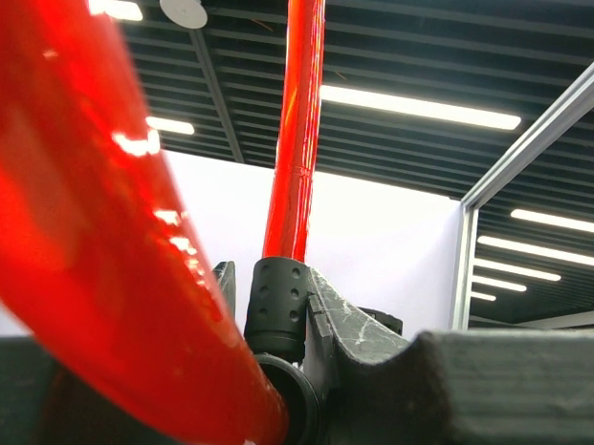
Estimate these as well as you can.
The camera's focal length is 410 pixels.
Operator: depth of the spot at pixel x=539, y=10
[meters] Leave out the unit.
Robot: 1.90
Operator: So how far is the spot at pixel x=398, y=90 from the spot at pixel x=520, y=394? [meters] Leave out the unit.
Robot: 2.56
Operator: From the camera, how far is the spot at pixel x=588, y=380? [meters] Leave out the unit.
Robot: 0.03
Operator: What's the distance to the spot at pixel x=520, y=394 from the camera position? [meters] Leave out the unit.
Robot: 0.03
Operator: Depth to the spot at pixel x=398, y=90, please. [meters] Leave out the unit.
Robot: 2.40
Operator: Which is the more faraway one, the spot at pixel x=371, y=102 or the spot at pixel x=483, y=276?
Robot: spot at pixel x=483, y=276
